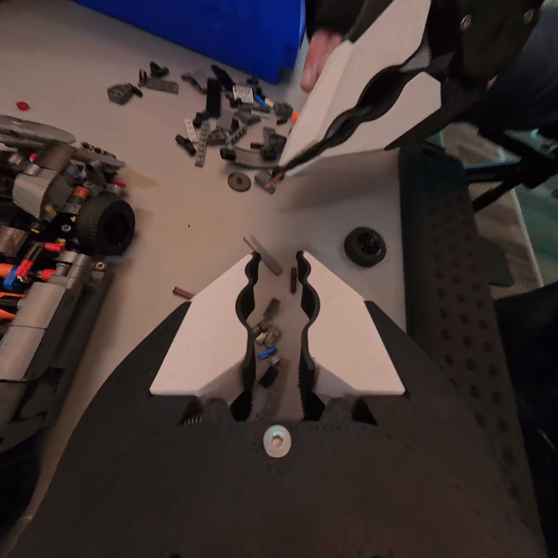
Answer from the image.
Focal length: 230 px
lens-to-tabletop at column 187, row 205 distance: 22.0 centimeters
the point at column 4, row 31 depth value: 23.9 centimeters
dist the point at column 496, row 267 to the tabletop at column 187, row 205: 53.4 centimeters
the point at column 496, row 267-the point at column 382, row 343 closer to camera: the point at column 382, row 343
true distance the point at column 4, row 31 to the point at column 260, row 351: 41.3 centimeters
